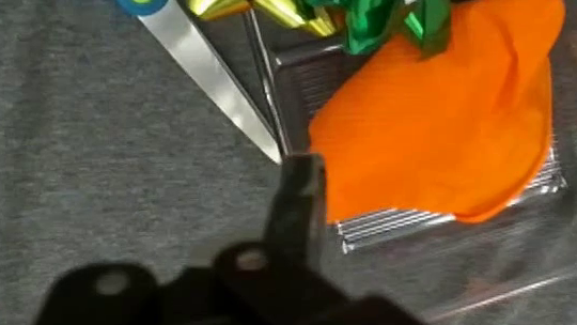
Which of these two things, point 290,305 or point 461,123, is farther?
point 461,123

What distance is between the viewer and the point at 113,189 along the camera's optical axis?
33.8 cm

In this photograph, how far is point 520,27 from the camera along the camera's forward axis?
0.245m

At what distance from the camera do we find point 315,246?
131mm

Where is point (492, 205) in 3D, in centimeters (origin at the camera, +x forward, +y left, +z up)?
(31.9, -8.4, -1.8)

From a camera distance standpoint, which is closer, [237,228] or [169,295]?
[169,295]

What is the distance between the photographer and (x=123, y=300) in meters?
0.108

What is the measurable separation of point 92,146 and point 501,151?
164 mm

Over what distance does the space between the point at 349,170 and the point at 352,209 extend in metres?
0.019

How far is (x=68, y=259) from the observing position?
0.346 metres

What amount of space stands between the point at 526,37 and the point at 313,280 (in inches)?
6.35

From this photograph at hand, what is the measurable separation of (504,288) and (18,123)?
222mm

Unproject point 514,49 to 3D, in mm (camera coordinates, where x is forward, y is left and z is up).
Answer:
(248, -74, 37)

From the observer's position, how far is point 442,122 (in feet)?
0.859

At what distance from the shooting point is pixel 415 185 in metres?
0.290

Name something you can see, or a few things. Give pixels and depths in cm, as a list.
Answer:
- orange cloth (449, 115): 26.0 cm

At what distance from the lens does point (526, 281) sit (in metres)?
0.362

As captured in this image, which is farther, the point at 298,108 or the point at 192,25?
the point at 192,25
